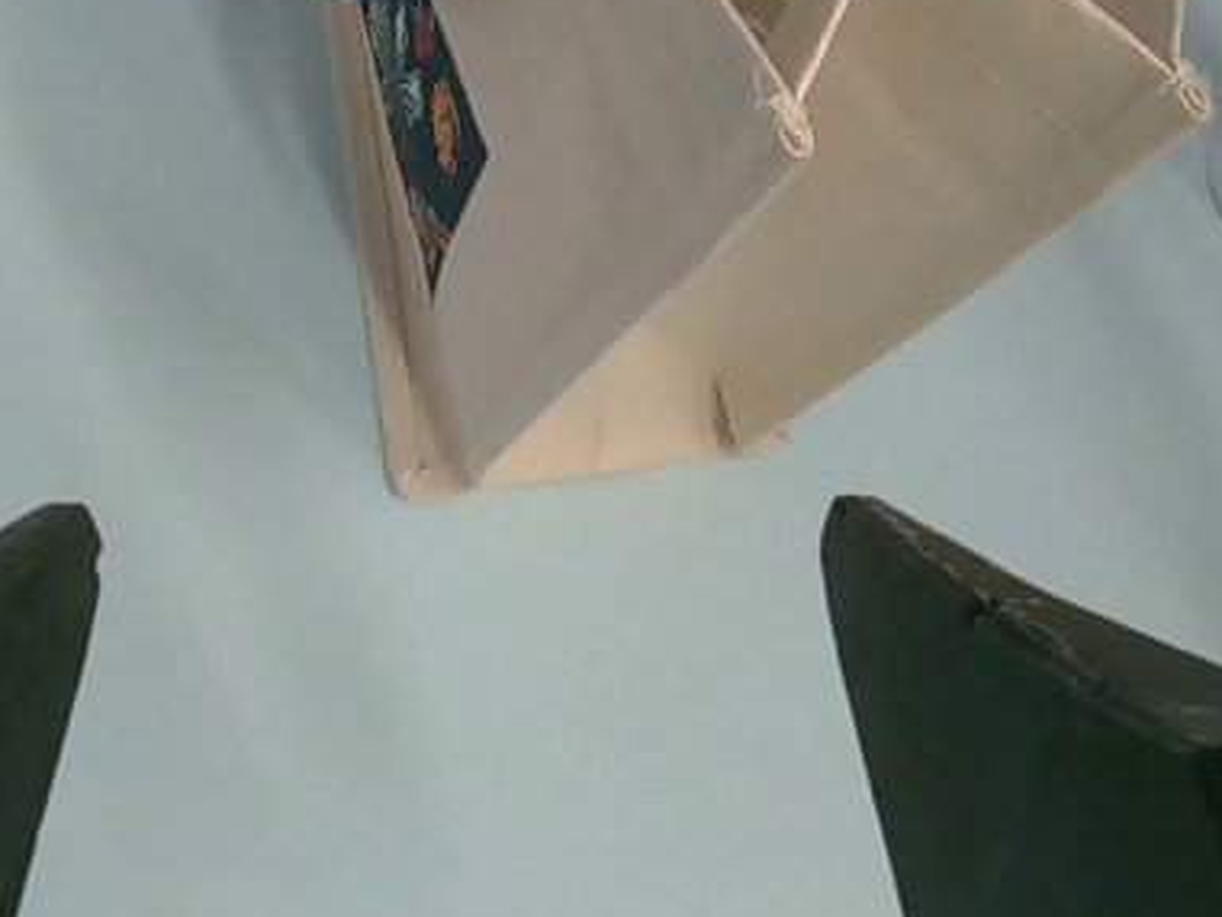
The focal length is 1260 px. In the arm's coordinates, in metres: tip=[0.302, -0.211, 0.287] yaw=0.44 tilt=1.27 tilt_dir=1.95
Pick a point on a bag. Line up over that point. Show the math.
Bag: at (712, 101)
Spot straight below the gripper: (288, 744)
Error right in the image ≈ 0.055 m
Error up in the image ≈ 0.090 m
Image right, in the arm's axes = (cos(yaw), sin(yaw)) = (cos(0.44), sin(0.44)) = (0.905, 0.426)
Image up, in the arm's axes = (-sin(yaw), cos(yaw)) = (-0.426, 0.905)
Move = error right * image right + error up * image up = 0.055 * (0.905, 0.426) + 0.090 * (-0.426, 0.905) = (0.011, 0.105) m
Target = tip + move = (0.302, -0.211) + (0.011, 0.105) = (0.313, -0.106) m
Length of the move = sqrt(0.011^2 + 0.105^2) = 0.106 m
Lined up to begin with (within 0.02 m)? 0.106 >= 0.02, so no
